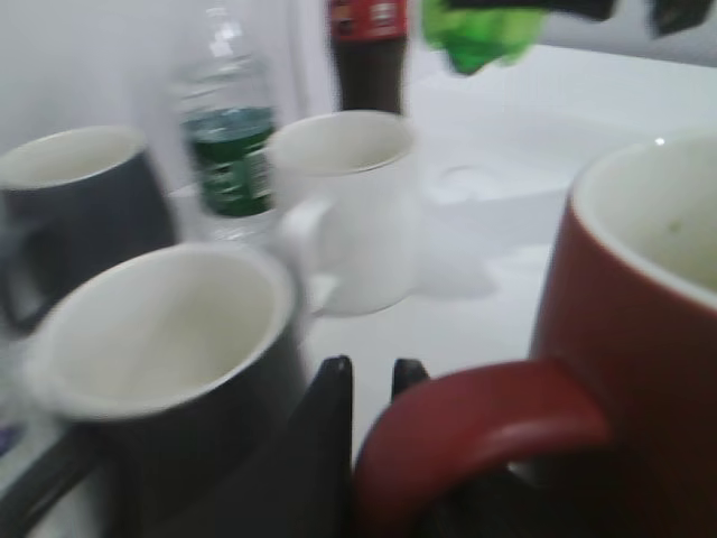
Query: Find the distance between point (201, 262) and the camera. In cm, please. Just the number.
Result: 21.6
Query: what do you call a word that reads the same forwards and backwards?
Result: A palindrome
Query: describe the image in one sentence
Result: A blurry close-up from a gripper camera shows several mugs and some bottles on a white surface, with a red mug very near the camera.
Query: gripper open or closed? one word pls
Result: Open
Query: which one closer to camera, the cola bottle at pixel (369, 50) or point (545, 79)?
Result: cola bottle at pixel (369, 50)
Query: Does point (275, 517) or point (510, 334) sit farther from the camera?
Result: point (510, 334)
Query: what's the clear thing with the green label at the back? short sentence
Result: It's a clear plastic bottle.
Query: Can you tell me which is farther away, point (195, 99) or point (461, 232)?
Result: point (461, 232)
